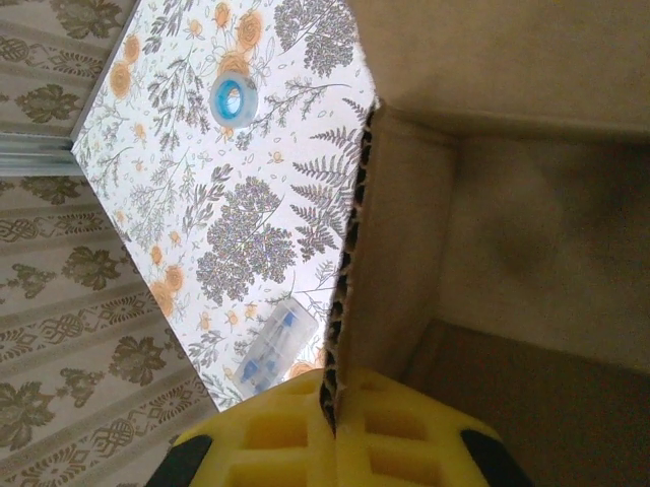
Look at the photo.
The distance from the camera to the surface at x=92, y=392 is 45 cm.
Along the camera's viewing axis, the surface at x=29, y=23 is 42 cm out.
From where the picture was taken, the surface at x=180, y=326 is about 48 cm away.
The surface at x=72, y=422 is at a depth of 42 cm.
